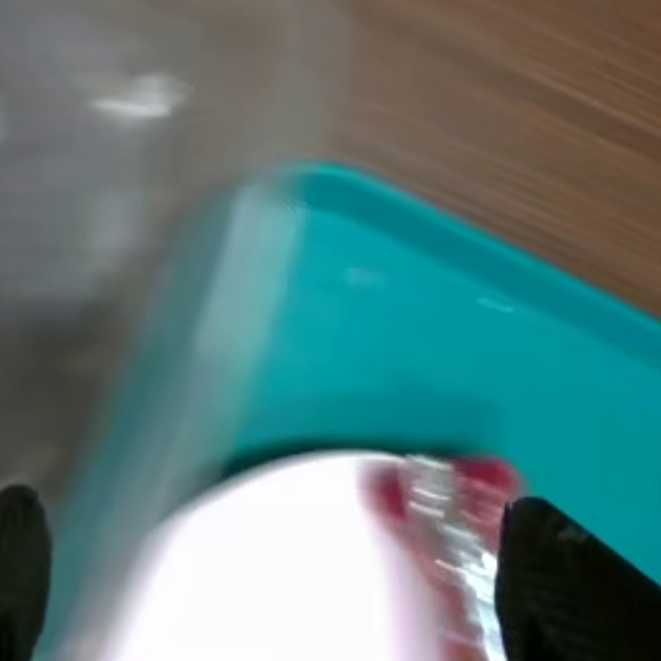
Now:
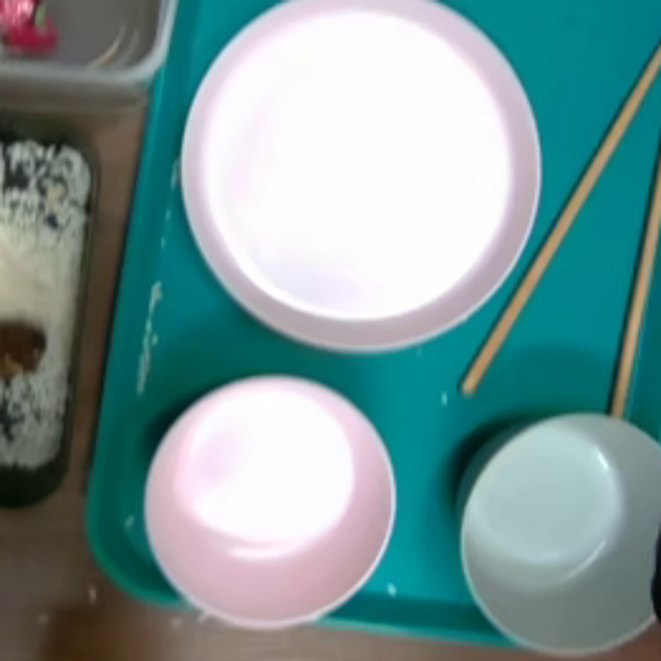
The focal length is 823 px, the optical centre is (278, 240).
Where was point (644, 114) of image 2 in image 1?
out of view
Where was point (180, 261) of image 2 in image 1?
out of view
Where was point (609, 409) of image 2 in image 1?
out of view
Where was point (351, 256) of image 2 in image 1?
out of view
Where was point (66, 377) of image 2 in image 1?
out of view
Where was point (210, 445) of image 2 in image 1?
out of view
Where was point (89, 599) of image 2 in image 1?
out of view
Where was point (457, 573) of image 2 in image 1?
out of view
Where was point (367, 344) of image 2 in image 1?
out of view
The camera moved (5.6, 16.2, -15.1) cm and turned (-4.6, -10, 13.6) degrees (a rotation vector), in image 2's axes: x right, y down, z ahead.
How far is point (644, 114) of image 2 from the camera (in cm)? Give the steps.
In image 1: out of view, so can't triangulate
Depth by eye ~ 45.7 cm
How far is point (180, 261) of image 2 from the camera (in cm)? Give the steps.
In image 1: out of view, so can't triangulate
Depth by eye ~ 43.0 cm
